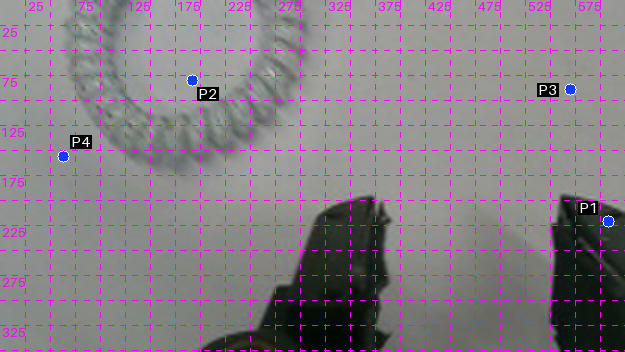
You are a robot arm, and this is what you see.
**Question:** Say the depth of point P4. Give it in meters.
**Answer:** It's 0.150 metres away.

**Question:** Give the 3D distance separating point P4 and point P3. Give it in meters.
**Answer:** ~0.111 metres

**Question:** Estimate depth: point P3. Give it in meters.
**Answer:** 0.129 metres from the camera.

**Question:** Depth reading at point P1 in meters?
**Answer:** I'd say 0.085 metres.

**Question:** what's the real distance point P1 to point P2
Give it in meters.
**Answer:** roughly 0.095 metres

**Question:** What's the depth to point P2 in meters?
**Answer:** It's 0.147 metres away.

